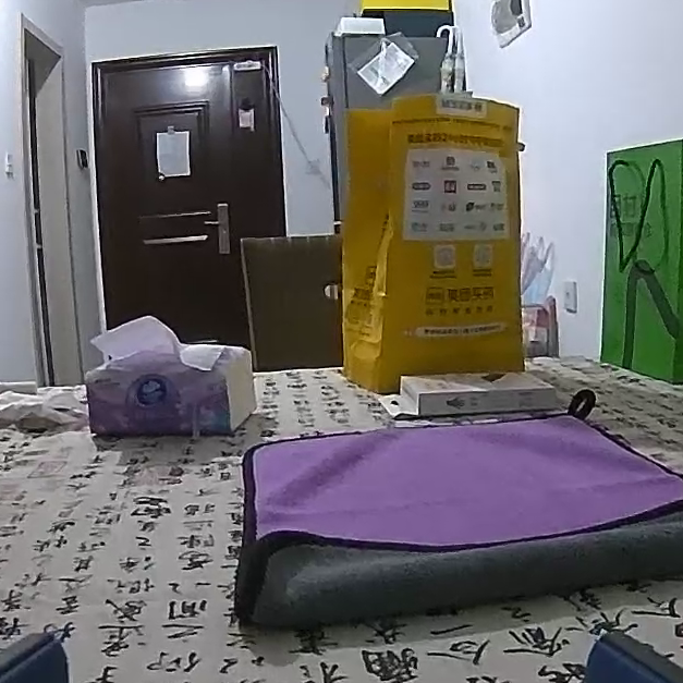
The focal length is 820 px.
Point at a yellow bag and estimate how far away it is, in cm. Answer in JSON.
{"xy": [433, 198], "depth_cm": 77.7}
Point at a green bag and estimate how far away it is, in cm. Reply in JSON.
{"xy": [669, 321], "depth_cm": 83.2}
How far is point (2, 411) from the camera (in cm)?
79.2
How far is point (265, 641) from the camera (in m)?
0.338
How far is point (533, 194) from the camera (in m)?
2.494
